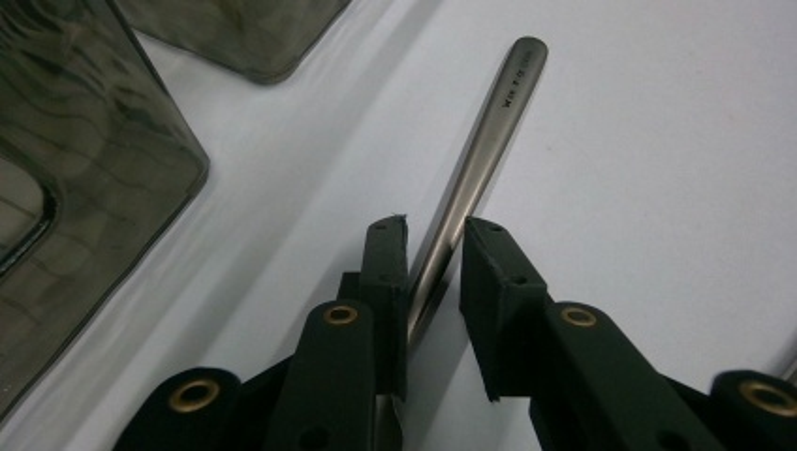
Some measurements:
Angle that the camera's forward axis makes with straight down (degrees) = 25
